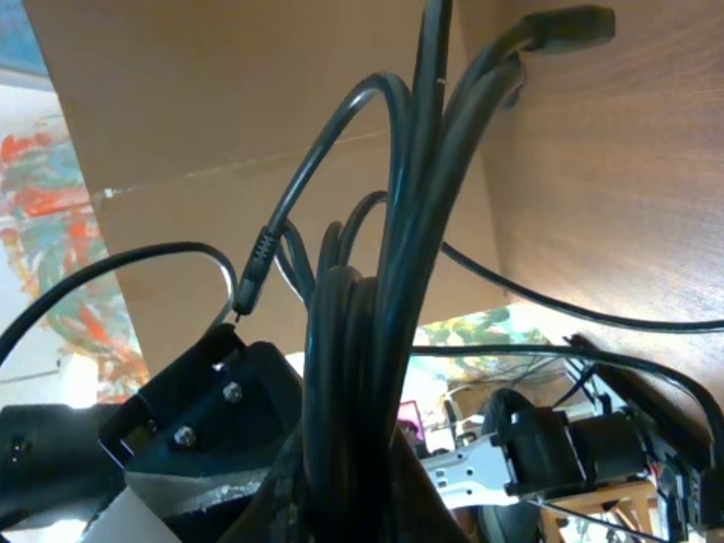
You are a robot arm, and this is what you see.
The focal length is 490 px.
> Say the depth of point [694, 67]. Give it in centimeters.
35.1 cm
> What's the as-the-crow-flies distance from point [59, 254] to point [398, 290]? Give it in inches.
117.3 in
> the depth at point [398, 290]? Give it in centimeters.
8.3 cm
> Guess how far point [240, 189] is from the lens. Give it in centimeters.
98.0 cm
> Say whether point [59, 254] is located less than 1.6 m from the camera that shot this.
no
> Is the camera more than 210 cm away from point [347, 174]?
no
